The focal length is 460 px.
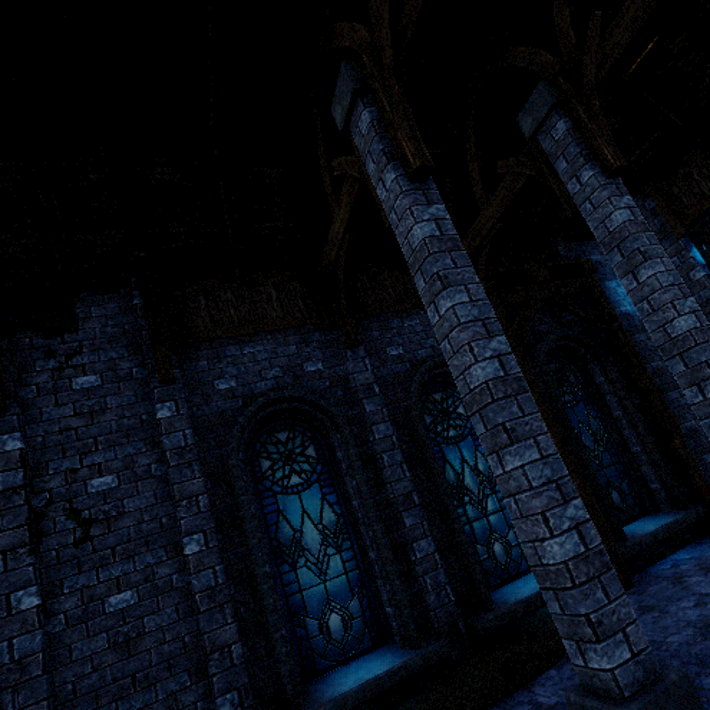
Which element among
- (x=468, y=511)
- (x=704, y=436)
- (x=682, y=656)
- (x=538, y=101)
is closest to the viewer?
(x=682, y=656)

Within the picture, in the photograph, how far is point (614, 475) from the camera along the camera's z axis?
29.2ft

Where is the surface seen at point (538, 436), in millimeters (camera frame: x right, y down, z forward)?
(1666, 745, 3982)

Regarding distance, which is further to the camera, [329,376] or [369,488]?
[329,376]

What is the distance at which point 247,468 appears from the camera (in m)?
6.84

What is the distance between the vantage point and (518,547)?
774 centimetres

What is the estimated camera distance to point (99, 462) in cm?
647

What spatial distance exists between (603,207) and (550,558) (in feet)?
15.5

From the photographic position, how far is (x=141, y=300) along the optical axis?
24.9 feet

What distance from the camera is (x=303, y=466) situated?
24.6ft

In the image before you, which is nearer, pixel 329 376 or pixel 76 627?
pixel 76 627

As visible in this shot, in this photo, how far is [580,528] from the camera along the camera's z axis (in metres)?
3.66

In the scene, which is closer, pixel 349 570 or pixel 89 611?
pixel 89 611

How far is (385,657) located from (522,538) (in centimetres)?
361

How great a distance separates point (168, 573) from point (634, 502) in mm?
8524

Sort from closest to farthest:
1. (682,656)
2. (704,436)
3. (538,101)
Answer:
1. (682,656)
2. (538,101)
3. (704,436)

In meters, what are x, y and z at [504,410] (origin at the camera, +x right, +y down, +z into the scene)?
(1.36, 0.51, 4.02)

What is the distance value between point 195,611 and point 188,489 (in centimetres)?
155

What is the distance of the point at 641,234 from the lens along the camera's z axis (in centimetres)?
574

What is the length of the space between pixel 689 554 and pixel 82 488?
981 centimetres

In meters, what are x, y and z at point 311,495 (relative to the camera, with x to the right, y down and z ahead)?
(-0.66, 2.26, 7.32)

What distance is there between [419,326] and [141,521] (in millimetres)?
5547

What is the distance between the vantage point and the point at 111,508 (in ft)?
20.5
